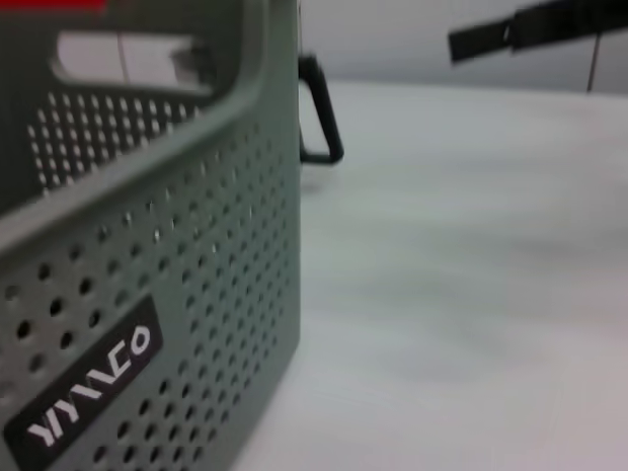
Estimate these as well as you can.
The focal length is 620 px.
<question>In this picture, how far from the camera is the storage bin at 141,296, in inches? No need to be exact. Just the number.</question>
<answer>7</answer>
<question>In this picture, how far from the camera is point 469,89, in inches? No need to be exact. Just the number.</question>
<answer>31</answer>
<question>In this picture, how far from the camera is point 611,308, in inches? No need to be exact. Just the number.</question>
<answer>15</answer>
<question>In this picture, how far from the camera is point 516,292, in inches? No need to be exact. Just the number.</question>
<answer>15</answer>
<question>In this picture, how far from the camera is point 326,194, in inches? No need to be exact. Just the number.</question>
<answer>21</answer>
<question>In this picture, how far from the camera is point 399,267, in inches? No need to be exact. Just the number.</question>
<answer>16</answer>
